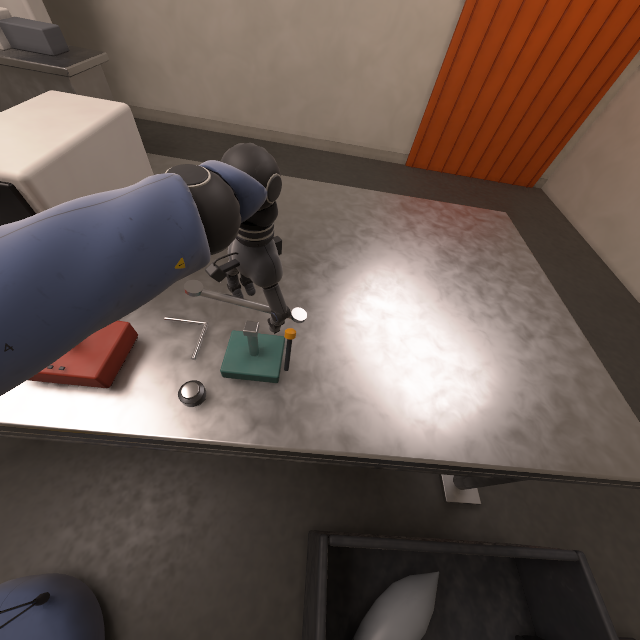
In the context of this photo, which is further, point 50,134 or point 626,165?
point 626,165

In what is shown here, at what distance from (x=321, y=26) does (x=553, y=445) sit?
12.400 feet

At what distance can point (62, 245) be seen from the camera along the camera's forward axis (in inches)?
7.01

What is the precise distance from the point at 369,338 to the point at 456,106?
359.1cm

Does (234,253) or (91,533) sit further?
(91,533)

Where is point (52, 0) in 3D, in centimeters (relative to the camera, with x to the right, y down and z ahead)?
(-257.4, -307.5, 259.6)

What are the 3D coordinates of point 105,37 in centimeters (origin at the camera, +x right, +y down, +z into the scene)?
(-221.1, -291.2, 278.0)

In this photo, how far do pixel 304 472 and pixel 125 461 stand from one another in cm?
82.9

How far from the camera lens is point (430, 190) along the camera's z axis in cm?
324.6

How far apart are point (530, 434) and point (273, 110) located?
12.791 feet

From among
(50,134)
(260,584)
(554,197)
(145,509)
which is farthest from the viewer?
(554,197)

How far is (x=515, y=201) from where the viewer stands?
3.38m

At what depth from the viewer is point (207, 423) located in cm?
59.9

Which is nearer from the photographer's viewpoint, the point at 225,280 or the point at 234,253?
the point at 234,253

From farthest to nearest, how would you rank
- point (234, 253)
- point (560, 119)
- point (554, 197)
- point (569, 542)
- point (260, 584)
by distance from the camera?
point (554, 197)
point (560, 119)
point (569, 542)
point (260, 584)
point (234, 253)

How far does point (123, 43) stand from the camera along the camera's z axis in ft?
9.21

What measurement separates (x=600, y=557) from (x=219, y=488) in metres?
1.82

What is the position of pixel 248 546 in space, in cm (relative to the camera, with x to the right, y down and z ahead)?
(-29.9, 94.7, 112.8)

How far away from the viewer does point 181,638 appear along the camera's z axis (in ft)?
3.15

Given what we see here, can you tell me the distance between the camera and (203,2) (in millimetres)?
2553

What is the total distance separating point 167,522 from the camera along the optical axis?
1.14 m

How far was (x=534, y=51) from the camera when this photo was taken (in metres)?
2.65

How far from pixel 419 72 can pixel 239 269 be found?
3711 millimetres
